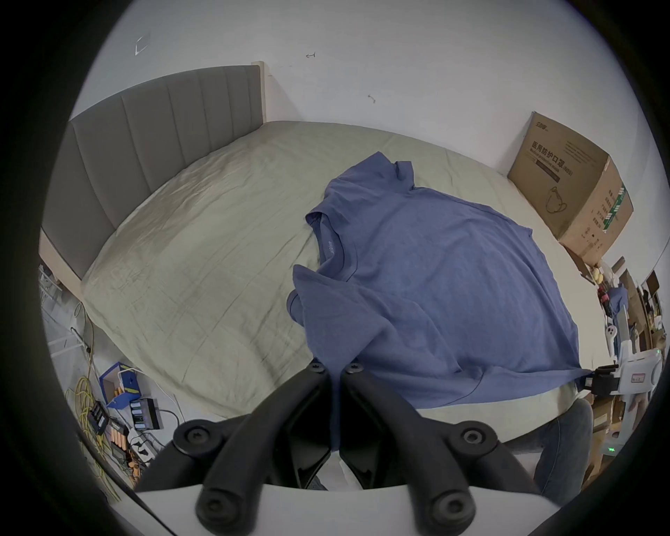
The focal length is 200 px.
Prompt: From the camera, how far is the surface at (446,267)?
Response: 28.4 centimetres

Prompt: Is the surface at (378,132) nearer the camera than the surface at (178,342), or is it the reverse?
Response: The surface at (178,342)

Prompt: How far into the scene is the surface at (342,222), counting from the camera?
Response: 31.1 centimetres

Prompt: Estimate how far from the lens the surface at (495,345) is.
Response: 20.4 centimetres

